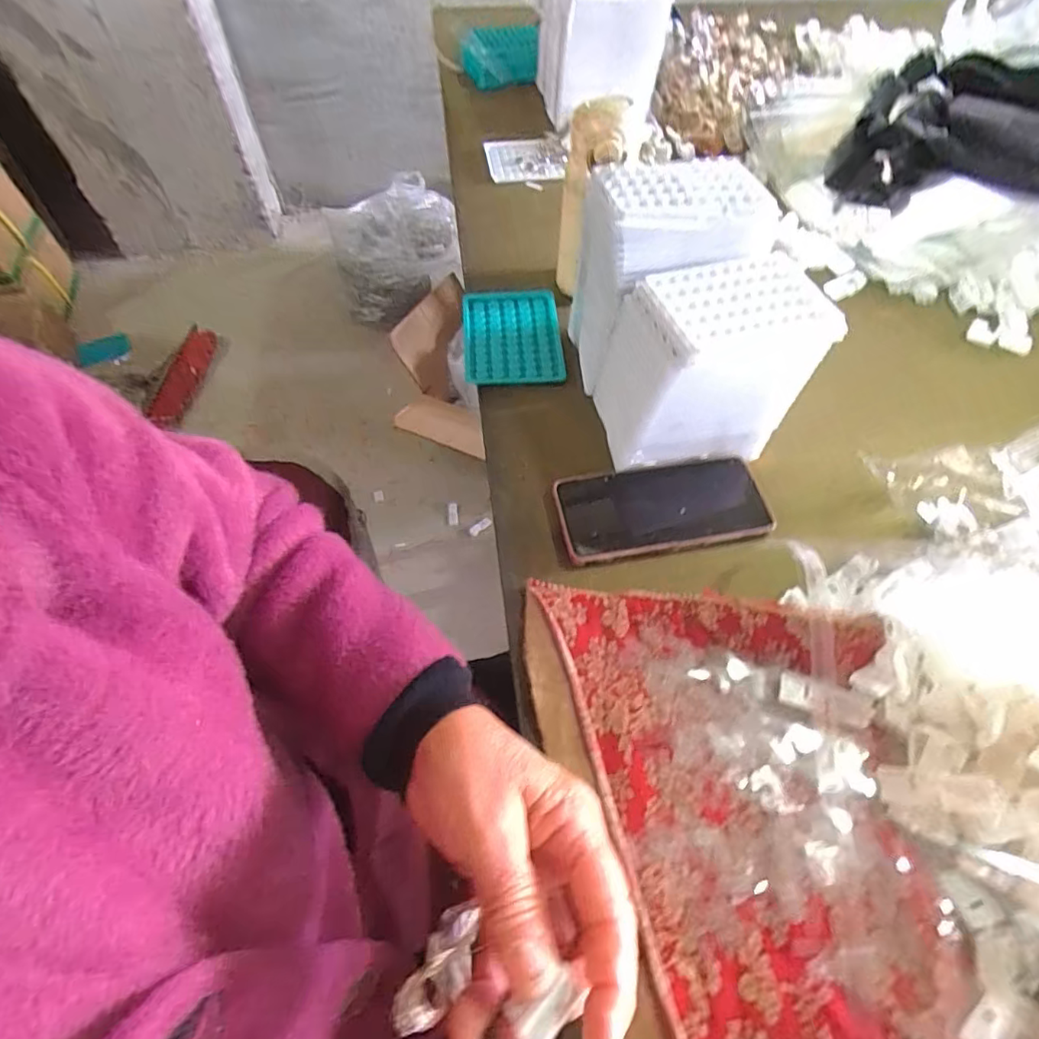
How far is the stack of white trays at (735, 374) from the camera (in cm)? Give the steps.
Edge pixels: (608, 342), (842, 340)
Physical span: about 18.8 cm
Apparent span = sqrt((842 - 608)^2 + (342 - 340)^2) = 234 px
Focal length: about 570 px
Depth = focal length * physical span / apparent span = 570 * 18.8 / 234 = 45.8 cm
